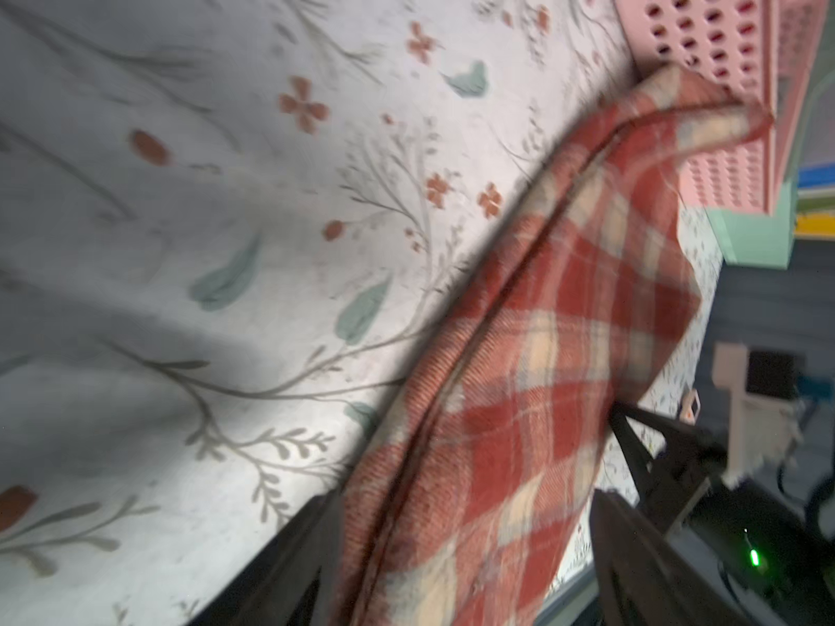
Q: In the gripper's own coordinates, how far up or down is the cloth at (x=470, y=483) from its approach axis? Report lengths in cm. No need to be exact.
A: 6 centimeters down.
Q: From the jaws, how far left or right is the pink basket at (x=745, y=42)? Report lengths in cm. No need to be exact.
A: 18 centimeters right.
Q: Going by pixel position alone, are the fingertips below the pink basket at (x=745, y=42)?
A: Yes.
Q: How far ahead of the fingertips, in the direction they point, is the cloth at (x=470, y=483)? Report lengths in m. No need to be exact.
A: 0.05 meters.
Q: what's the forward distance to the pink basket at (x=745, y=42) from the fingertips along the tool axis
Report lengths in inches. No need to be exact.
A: 8 inches.
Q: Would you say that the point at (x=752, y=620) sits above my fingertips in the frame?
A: No.
